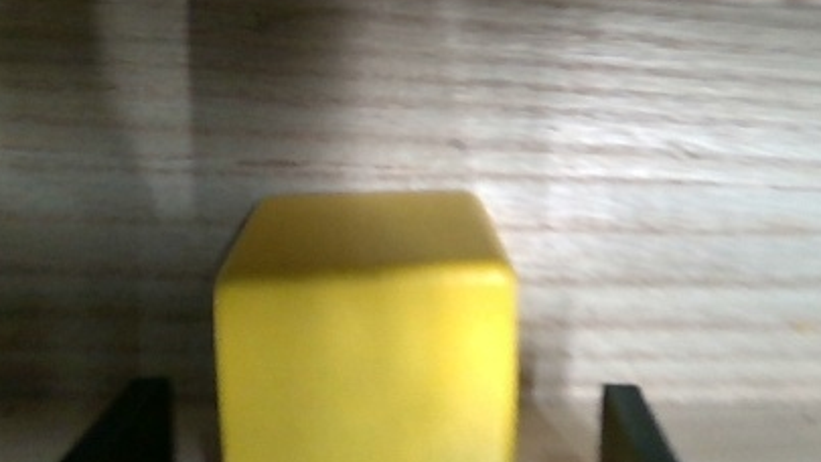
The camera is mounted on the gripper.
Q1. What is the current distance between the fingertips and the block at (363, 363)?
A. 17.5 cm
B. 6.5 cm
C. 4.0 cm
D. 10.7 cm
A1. C

